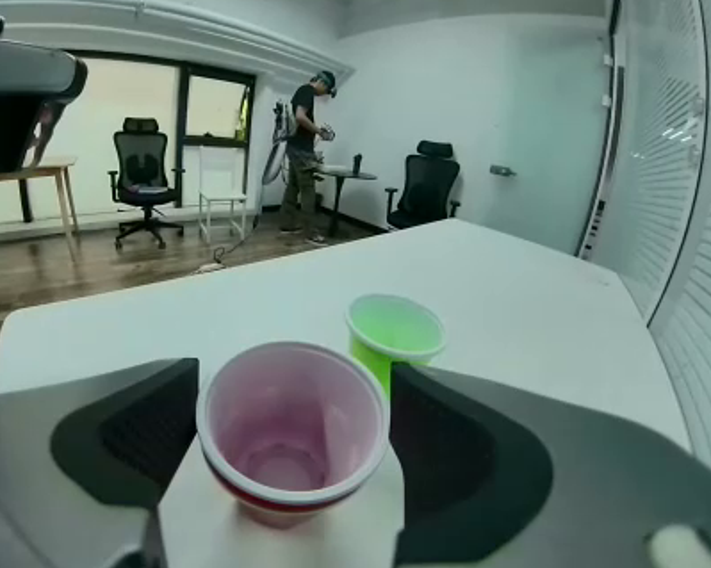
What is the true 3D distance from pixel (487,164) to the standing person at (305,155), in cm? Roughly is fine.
179
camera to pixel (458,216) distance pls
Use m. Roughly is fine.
2.78
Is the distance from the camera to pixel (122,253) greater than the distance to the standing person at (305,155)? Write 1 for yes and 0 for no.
0
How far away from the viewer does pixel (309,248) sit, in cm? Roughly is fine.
268
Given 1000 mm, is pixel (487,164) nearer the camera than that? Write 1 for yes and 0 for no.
0
